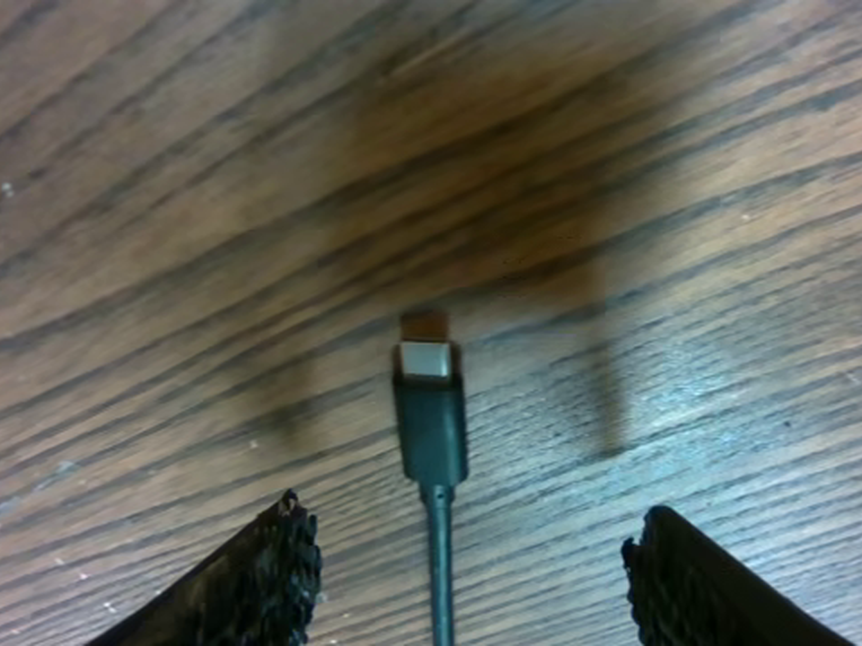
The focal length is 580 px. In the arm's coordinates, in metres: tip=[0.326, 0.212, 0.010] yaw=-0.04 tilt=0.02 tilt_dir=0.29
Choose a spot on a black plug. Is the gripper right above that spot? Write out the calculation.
Black plug: at (428, 379)
Going straight down, the gripper lands at: (483, 469)
Error right in the picture ≈ -0.010 m
Error up in the picture ≈ 0.022 m
Picture right, in the arm's axes = (cos(yaw), sin(yaw)) = (cos(-0.04), sin(-0.04)) = (0.999, -0.040)
Picture up, in the arm's axes = (-sin(yaw), cos(yaw)) = (0.040, 0.999)
Move = error right × picture right + error up × picture up = -0.010 × (0.999, -0.040) + 0.022 × (0.040, 0.999) = (-0.009, 0.022) m
Target = tip + move = (0.326, 0.212) + (-0.009, 0.022) = (0.317, 0.234) m
Distance to move = √((-0.009)² + 0.022²) = 0.024 m
Lined up (within 0.02 m)? 0.024 ≥ 0.02, so no
